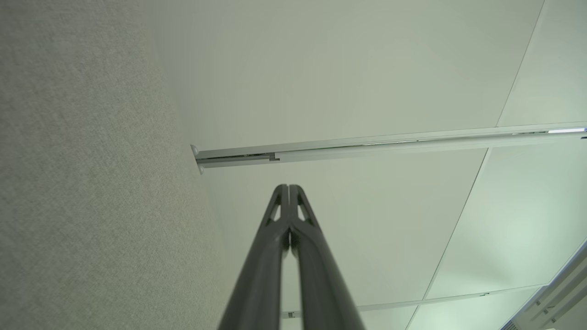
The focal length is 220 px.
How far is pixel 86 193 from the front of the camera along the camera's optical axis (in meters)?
0.165

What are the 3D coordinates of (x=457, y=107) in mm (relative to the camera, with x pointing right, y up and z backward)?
(544, 226, -725)

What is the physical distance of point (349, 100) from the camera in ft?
2.266

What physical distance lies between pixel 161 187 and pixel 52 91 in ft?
0.477

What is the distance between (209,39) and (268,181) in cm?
47.1

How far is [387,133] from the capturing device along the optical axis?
2.495 ft

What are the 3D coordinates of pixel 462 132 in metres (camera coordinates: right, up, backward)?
(0.579, 0.149, -0.749)

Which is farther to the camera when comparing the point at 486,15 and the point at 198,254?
the point at 486,15

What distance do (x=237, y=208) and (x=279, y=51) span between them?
1.868 feet

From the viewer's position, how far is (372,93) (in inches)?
26.91

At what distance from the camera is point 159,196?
0.264 meters

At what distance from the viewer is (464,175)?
0.862 meters

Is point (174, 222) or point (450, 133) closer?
point (174, 222)

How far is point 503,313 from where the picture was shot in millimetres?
1410

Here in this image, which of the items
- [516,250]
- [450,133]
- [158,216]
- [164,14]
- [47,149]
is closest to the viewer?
[47,149]

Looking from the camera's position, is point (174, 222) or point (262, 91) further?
point (262, 91)

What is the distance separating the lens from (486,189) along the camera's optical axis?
2.813 feet

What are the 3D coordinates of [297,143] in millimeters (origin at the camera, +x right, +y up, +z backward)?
(14, 109, -753)

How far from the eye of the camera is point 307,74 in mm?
641

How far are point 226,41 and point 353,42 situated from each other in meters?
0.341

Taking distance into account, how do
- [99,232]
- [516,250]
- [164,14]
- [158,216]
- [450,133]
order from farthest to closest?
[516,250] → [450,133] → [164,14] → [158,216] → [99,232]

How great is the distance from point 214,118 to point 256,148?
159mm

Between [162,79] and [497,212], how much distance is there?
126.7 cm
